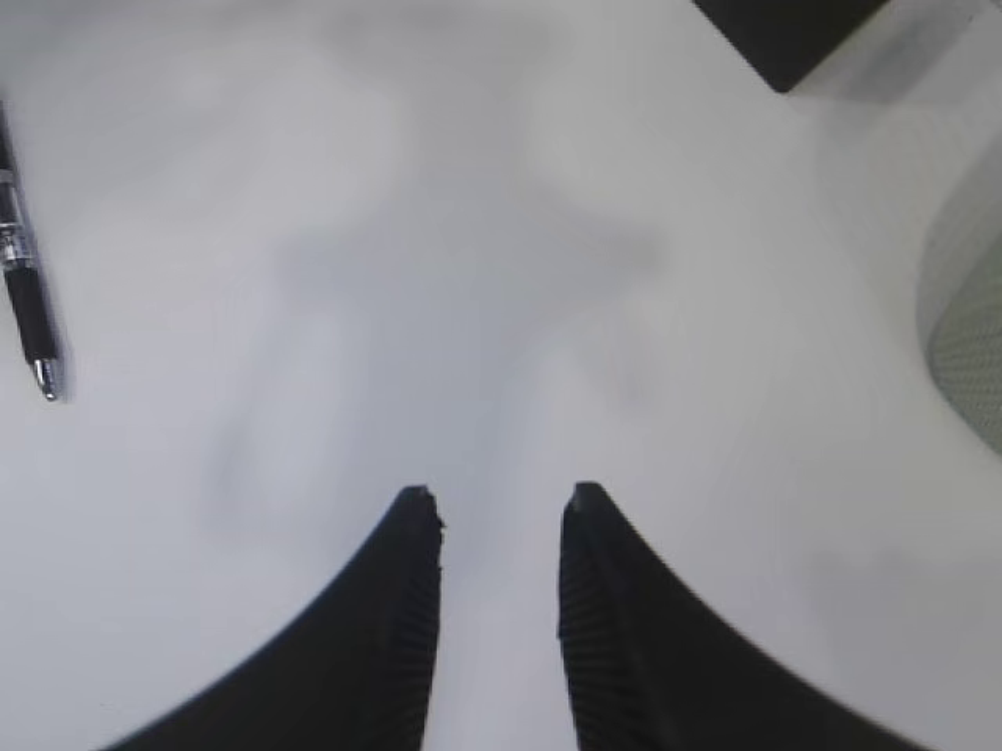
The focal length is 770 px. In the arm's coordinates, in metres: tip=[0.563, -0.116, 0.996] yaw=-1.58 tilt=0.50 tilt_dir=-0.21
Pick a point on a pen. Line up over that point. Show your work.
Pen: at (27, 296)
Spot straight below the gripper: (435, 436)
Offset right in the image ≈ -0.162 m
Offset up in the image ≈ 0.060 m
Image right, in the arm's axes = (cos(yaw), sin(yaw)) = (cos(-1.58), sin(-1.58)) = (-0.009, -1.000)
Image up, in the arm's axes = (-sin(yaw), cos(yaw)) = (1.000, -0.009)
Move = offset right · image right + offset up · image up = -0.162 · (-0.009, -1.000) + 0.060 · (1.000, -0.009) = (0.061, 0.161) m
Goal = tip + move = (0.563, -0.116) + (0.061, 0.161) = (0.624, 0.045) m
Length of the move = √(0.061² + 0.161²) = 0.172 m
Lined up before moving (within 0.02 m)? 0.172 ≥ 0.02, so no
